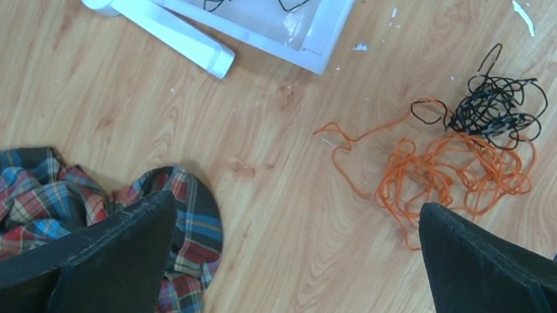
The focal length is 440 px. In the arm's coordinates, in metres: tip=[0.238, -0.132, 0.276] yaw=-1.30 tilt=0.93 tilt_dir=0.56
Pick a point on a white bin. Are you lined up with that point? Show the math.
White bin: at (327, 5)
Going straight down, the gripper lands at: (402, 174)
Error right in the image ~ -0.058 m
Error up in the image ~ 0.143 m
Image right, in the arm's axes = (cos(yaw), sin(yaw)) = (cos(-1.30), sin(-1.30)) = (0.267, -0.964)
Image up, in the arm's axes = (-sin(yaw), cos(yaw)) = (0.964, 0.267)
Move = error right * image right + error up * image up = -0.058 * (0.267, -0.964) + 0.143 * (0.964, 0.267) = (0.122, 0.094) m
New position = tip + move = (0.238, -0.132) + (0.122, 0.094) = (0.360, -0.038) m
Distance to move = sqrt(0.122**2 + 0.094**2) = 0.154 m
Lined up (within 0.02 m)? 0.154 >= 0.02, so no
